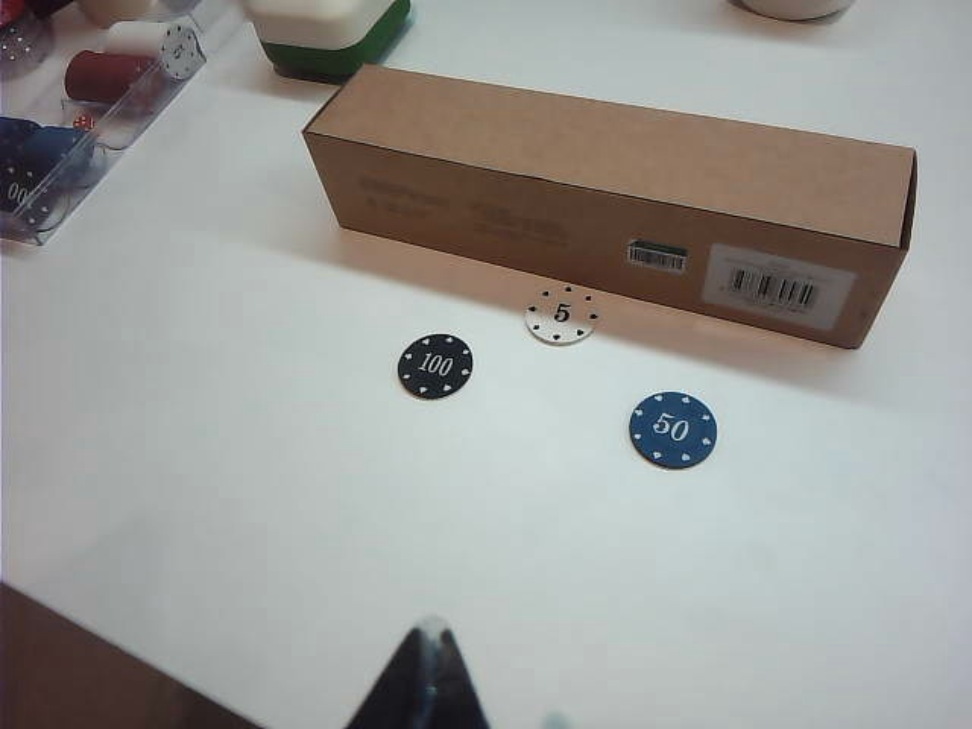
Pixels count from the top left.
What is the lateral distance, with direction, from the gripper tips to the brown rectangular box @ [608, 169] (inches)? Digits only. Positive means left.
-2.2

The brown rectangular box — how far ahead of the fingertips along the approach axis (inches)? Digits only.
10.2

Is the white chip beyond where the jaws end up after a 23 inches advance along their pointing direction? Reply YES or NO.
NO

